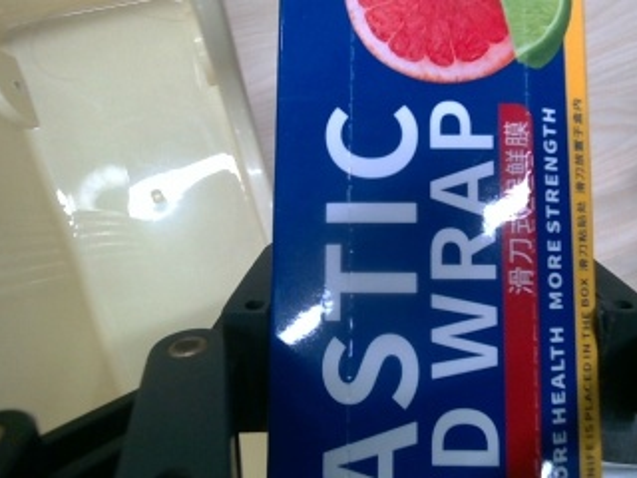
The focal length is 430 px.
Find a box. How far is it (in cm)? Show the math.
Position in the image: (434, 353)
Opposite edges: (275, 239), (590, 239)
Apparent size = 590 − 275 = 315 px
True size ≈ 5.3 cm
Distance from the camera = focal length × true size / apparent size = 430 × 5.3 / 315 = 7.2 cm
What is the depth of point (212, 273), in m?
0.332
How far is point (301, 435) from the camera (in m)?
0.070
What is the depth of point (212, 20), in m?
0.160
